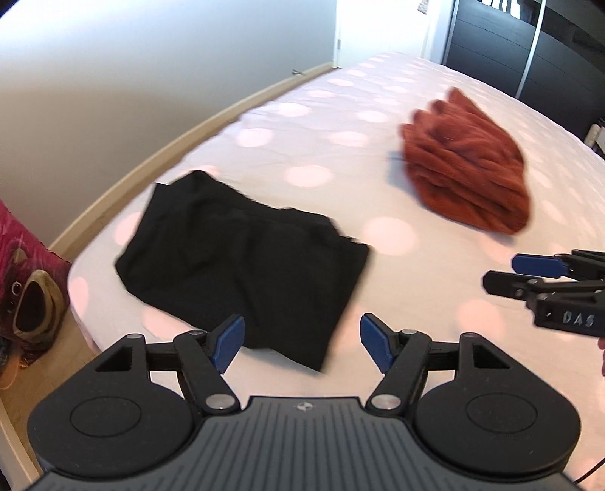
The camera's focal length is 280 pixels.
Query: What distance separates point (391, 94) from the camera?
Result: It's 27.3 inches away.
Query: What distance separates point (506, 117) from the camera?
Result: It's 29.9 inches away.
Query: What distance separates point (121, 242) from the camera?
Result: It's 13.7 inches away.
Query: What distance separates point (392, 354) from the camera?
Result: It's 3.6 inches away.
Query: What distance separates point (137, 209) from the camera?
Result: It's 15.2 inches away.
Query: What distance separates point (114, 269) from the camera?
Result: It's 12.8 inches away.
